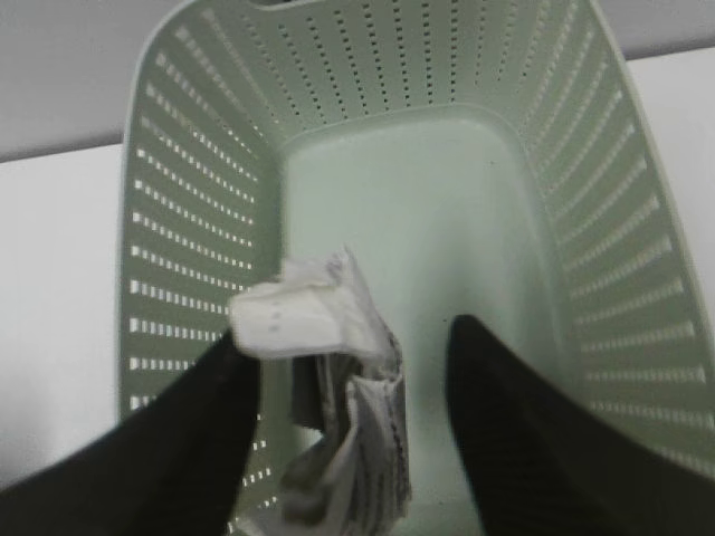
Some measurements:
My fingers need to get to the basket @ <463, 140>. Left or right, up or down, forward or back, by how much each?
right 1.9 inches; up 0.8 inches; forward 4.9 inches
